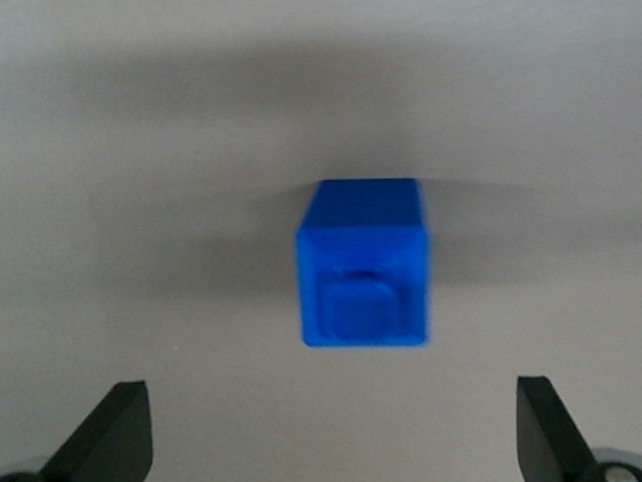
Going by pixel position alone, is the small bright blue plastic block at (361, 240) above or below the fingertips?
Above.
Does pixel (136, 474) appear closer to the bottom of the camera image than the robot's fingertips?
Yes.
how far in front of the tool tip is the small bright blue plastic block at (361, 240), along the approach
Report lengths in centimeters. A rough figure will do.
Around 6 centimeters.
